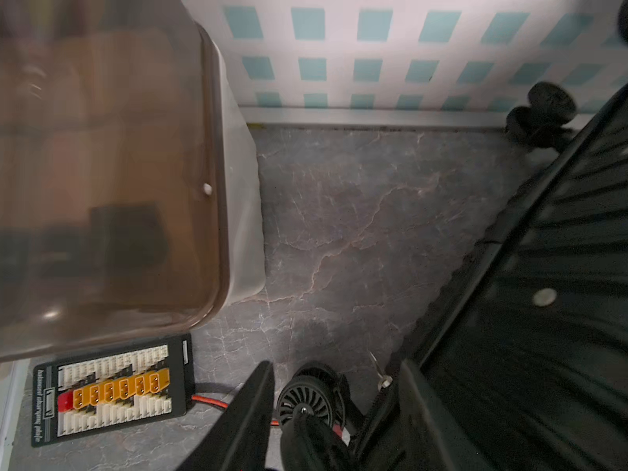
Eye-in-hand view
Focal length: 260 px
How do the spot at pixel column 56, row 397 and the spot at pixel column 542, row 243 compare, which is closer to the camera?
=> The spot at pixel column 542, row 243.
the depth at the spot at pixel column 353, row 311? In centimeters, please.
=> Approx. 27.7cm.
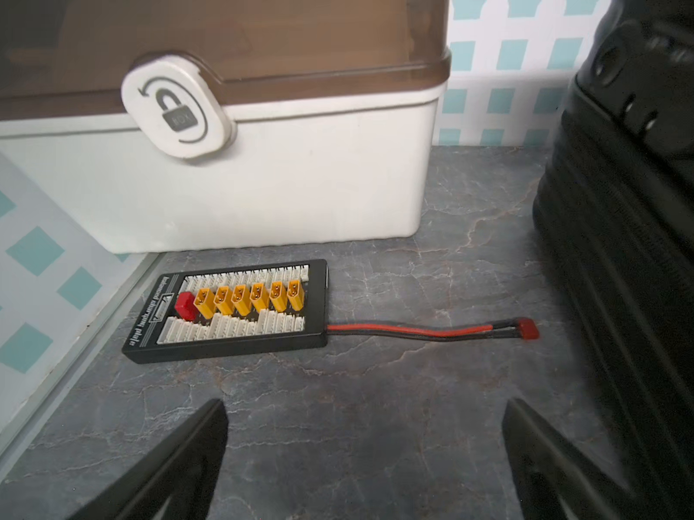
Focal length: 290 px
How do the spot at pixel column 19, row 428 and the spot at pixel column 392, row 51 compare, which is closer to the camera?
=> The spot at pixel column 392, row 51.
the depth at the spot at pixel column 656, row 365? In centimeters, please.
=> Approx. 13.4cm.
